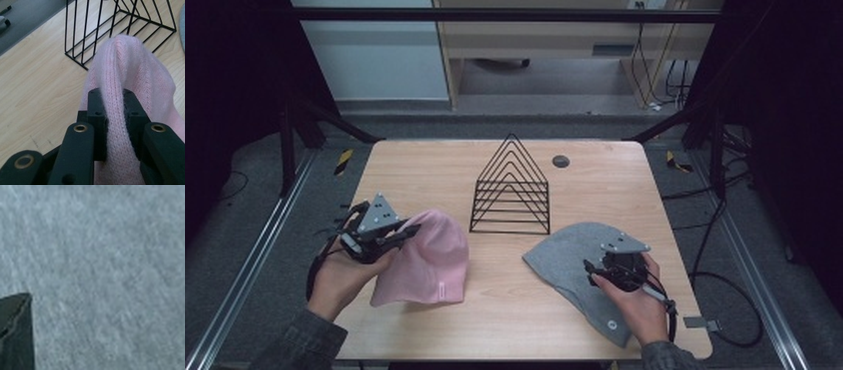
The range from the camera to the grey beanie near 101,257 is 169 millimetres.
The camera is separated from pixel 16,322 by 84 millimetres.
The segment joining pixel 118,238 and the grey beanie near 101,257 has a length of 12 millimetres.
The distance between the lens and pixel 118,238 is 174 millimetres.
